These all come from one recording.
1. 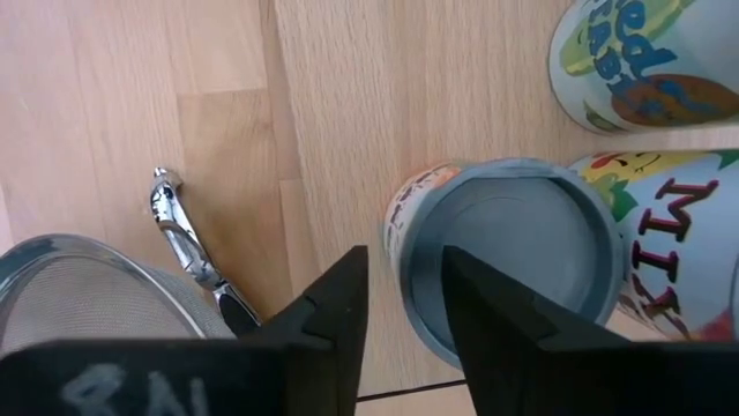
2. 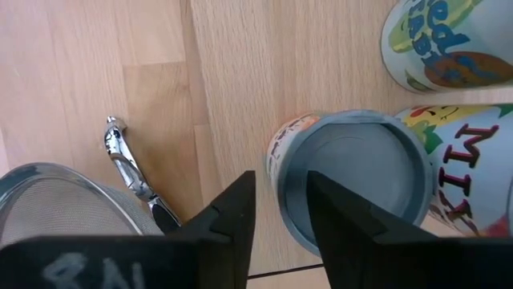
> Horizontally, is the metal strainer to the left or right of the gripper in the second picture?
left
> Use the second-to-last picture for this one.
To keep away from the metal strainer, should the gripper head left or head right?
right
